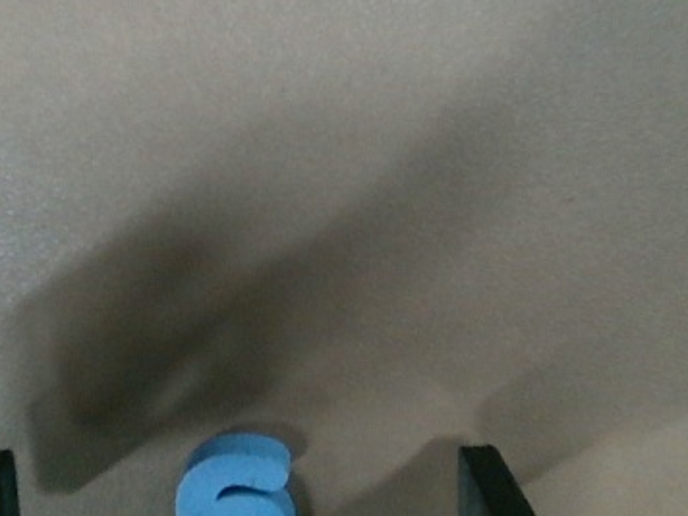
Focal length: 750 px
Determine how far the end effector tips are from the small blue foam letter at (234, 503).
About 0.6 in.

